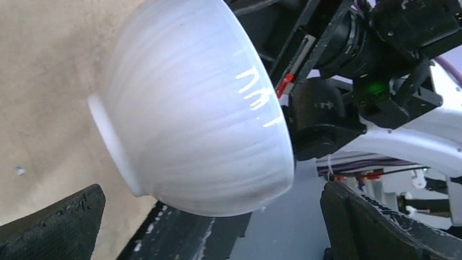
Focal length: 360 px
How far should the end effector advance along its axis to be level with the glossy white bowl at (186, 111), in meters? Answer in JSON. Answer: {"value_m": 0.014}
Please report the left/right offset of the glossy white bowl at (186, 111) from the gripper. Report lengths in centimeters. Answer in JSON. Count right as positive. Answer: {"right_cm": -1.1}
